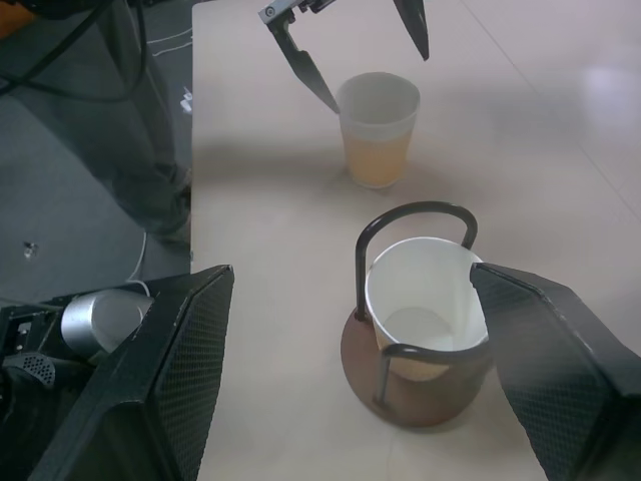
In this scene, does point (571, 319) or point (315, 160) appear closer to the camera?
point (571, 319)

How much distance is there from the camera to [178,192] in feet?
3.64

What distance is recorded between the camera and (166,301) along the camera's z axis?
76mm

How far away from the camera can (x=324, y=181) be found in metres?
0.39

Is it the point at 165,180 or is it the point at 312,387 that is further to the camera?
the point at 165,180

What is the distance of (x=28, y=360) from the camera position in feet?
1.19

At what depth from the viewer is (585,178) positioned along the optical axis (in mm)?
358

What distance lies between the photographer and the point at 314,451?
26.1 cm

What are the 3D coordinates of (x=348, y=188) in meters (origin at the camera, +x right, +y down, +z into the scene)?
(0.032, -0.049, 0.381)

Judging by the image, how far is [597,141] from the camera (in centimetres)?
38.1

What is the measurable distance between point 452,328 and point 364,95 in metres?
0.21

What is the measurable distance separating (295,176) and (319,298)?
0.443 ft

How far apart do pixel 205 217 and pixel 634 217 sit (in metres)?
0.38

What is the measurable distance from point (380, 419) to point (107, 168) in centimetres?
84.6

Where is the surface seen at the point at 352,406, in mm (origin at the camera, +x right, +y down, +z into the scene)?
(26, 115, 273)

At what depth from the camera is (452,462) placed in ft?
0.82

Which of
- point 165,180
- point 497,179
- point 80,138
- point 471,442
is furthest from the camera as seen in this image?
point 165,180

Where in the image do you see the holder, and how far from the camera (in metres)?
[401,402], 0.269 metres
